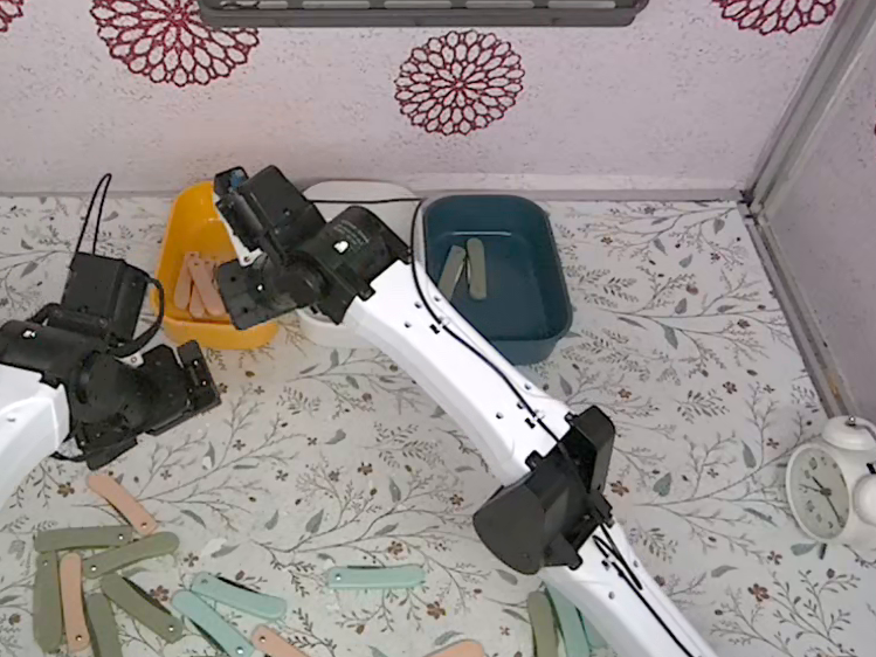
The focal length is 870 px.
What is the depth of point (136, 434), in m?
0.754
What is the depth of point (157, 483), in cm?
96.1
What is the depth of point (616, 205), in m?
1.233
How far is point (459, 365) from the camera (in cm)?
64.1
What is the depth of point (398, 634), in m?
0.863
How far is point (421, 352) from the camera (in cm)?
64.5
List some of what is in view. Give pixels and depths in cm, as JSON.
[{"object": "dark teal storage box", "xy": [516, 235], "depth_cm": 117.2}]
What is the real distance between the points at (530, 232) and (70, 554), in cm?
68.8
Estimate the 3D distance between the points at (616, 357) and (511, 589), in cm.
33.5
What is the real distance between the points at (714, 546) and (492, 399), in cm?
44.9
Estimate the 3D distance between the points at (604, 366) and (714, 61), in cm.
42.2
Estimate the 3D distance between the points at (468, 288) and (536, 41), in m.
0.324
